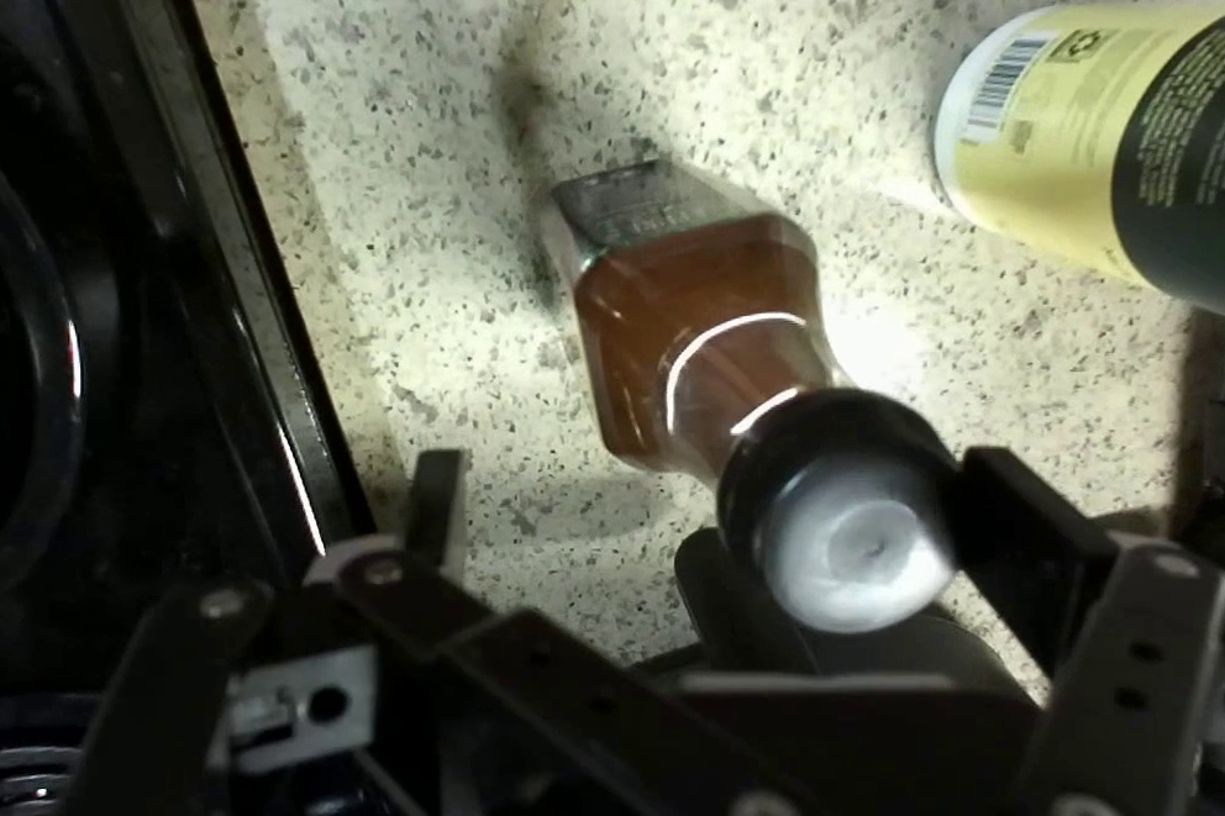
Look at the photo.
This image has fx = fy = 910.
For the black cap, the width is 4 cm.
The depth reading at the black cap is 15 cm.
